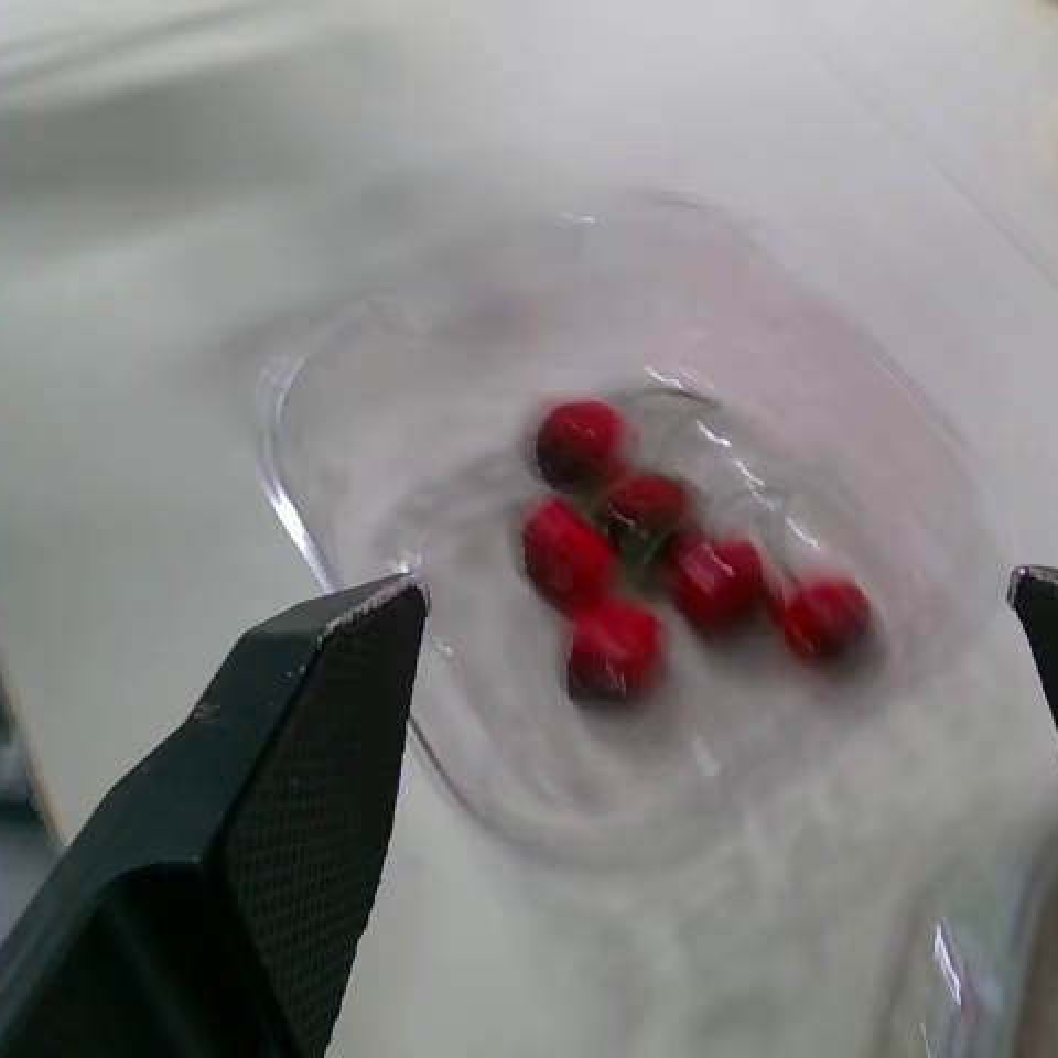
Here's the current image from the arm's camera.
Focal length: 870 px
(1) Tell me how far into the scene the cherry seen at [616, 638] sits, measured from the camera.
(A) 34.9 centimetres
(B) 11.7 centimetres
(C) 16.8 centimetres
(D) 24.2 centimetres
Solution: (D)
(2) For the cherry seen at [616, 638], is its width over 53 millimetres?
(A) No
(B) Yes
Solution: (A)
